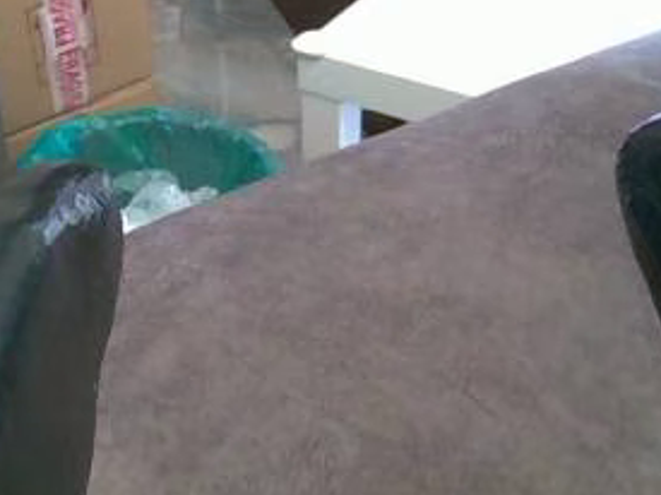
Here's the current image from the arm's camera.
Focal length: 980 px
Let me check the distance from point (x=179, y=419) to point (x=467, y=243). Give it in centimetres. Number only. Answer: 13.6
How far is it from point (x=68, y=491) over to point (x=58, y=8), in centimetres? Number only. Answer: 97.5
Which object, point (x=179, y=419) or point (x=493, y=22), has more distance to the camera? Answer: point (x=493, y=22)
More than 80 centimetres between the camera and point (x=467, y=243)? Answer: No
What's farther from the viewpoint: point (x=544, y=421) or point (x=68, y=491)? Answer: point (x=544, y=421)
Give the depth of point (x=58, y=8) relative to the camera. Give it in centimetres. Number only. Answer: 97.4
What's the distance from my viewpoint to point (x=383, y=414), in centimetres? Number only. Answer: 31.8
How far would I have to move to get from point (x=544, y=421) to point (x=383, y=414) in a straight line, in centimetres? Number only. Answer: 5.8
